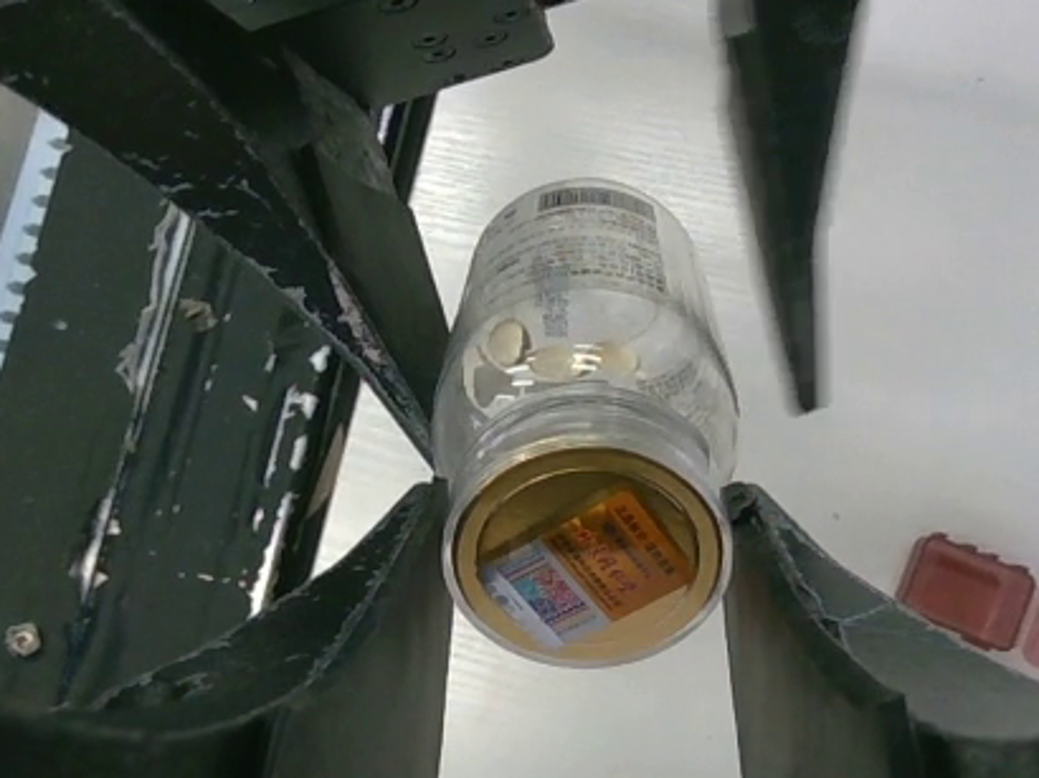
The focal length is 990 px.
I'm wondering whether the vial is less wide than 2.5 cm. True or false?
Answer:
False.
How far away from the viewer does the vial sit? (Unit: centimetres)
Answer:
Maybe 13 cm.
